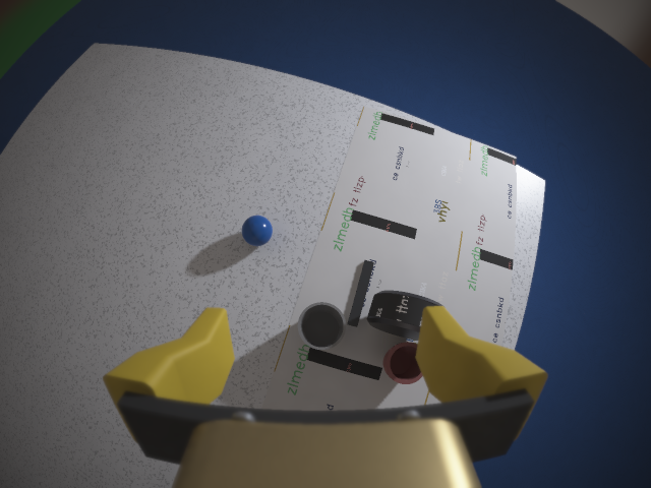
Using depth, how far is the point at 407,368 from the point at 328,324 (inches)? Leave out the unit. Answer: 4
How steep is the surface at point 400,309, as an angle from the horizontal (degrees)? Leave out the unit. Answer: 26
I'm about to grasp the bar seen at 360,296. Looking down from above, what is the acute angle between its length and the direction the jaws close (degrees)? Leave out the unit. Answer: 74
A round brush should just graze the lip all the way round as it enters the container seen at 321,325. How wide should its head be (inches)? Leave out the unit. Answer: 2
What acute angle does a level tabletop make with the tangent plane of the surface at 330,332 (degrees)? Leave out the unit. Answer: 0
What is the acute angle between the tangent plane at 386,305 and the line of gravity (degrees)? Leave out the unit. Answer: 42
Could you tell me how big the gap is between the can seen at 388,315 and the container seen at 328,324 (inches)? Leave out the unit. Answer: 1
